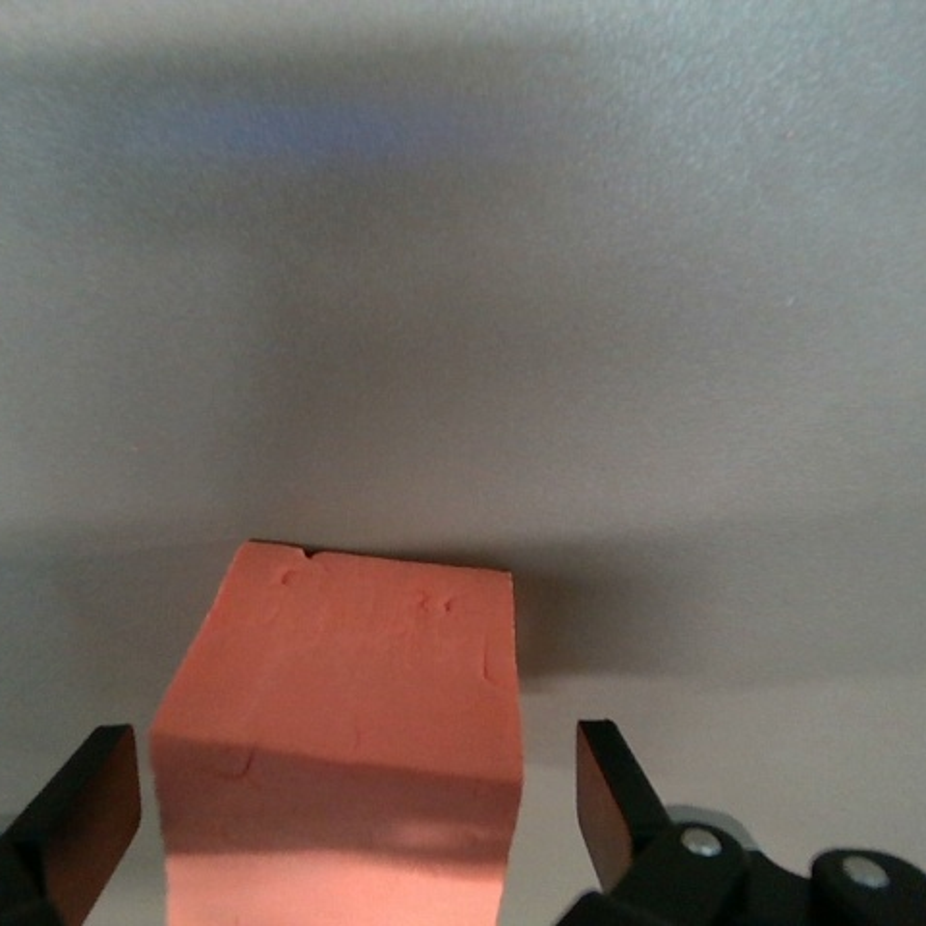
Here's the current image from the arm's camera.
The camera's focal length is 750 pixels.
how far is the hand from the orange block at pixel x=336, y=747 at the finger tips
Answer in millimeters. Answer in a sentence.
The distance from the fingertips to the orange block at pixel x=336, y=747 is 49 millimeters.
